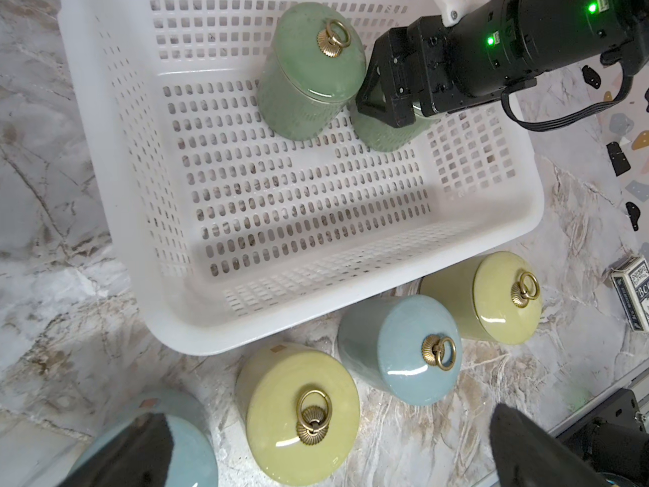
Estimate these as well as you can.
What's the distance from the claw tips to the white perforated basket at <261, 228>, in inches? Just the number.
9.2
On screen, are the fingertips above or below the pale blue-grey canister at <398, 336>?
below
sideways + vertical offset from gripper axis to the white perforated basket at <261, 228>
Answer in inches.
2.6 to the left and 1.9 down
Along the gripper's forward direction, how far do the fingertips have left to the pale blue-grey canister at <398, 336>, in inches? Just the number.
5.2
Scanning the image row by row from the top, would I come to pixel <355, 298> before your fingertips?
yes
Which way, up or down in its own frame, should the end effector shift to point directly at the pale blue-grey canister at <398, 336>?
down
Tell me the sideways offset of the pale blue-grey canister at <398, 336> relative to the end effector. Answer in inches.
2.0 to the right
